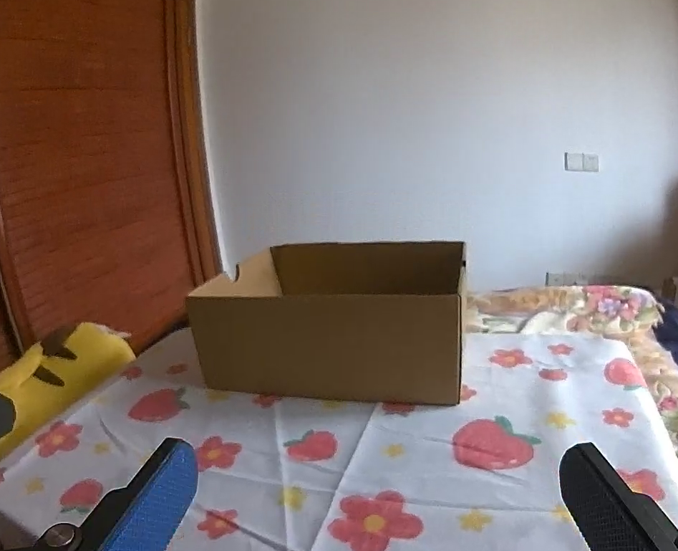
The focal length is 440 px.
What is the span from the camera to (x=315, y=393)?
468 mm

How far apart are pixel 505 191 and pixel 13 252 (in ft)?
6.41

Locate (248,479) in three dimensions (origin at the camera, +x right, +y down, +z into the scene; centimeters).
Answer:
(-8.1, 17.4, 34.8)

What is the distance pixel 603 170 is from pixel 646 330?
3.539ft

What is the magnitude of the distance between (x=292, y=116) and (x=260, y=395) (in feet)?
6.39

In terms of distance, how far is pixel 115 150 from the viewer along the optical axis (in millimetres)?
1035

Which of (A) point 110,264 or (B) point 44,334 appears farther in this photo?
(A) point 110,264

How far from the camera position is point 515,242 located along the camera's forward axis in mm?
2034

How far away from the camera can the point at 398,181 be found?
2125mm

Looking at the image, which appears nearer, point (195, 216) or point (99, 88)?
point (99, 88)

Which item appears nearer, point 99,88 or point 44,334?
point 44,334

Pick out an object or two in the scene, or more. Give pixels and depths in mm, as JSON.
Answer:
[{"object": "floral blanket", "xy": [641, 314], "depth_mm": 1097}, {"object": "strawberry-and-flower cloth", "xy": [391, 486], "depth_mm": 325}, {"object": "open brown cardboard box", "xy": [330, 339], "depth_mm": 439}, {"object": "yellow plush toy", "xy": [58, 367], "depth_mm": 702}]

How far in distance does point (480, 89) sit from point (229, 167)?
1.38m

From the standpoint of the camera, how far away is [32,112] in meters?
0.76

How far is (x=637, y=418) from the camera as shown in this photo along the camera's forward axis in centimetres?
34.7

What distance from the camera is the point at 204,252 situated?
4.702 ft

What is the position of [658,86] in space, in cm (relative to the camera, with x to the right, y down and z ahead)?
(149.5, -96.2, 157.1)

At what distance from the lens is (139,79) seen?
3.566 ft
